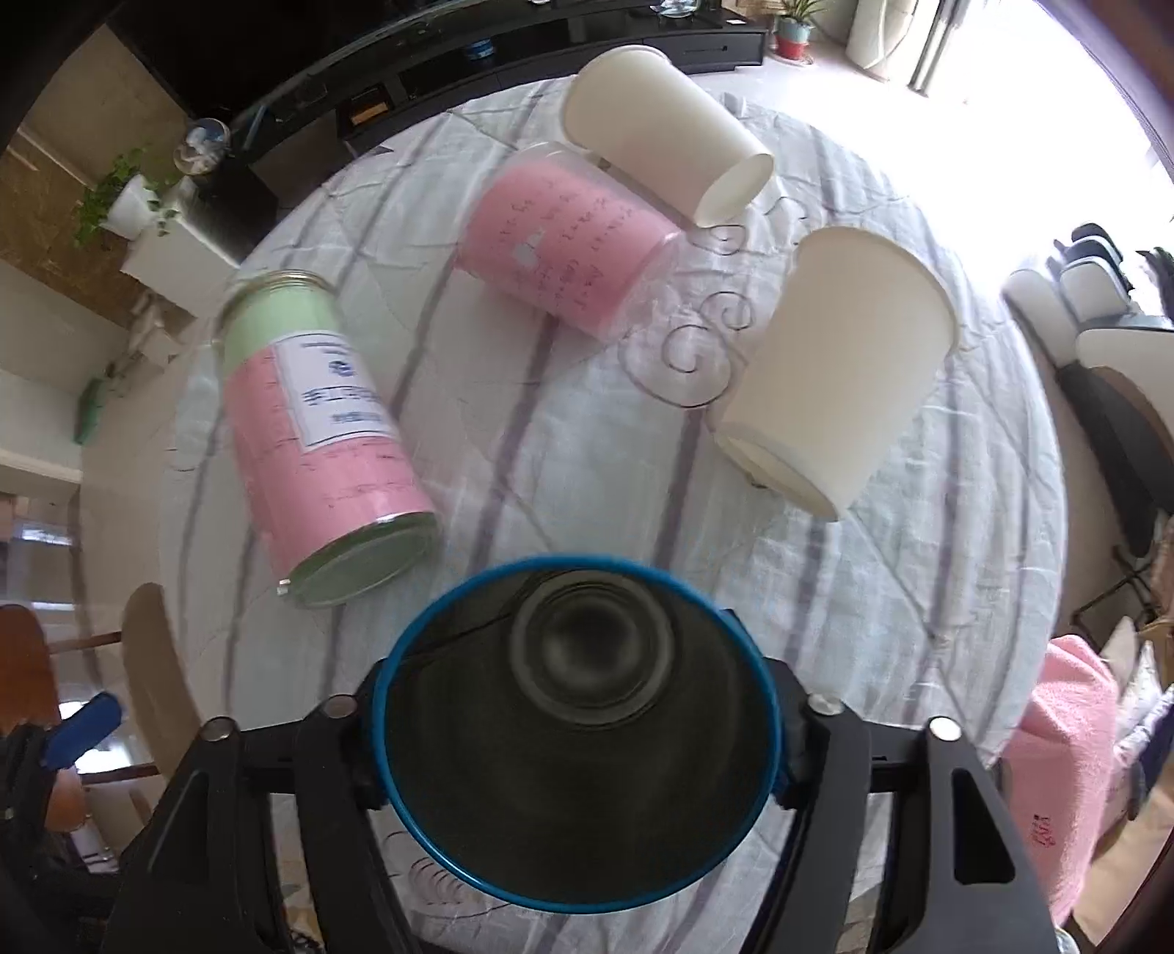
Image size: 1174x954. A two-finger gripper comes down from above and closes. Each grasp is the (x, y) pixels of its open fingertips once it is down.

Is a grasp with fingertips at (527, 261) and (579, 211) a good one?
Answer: No

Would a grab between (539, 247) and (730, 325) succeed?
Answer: No

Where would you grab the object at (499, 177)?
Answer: [[498, 312], [636, 191]]

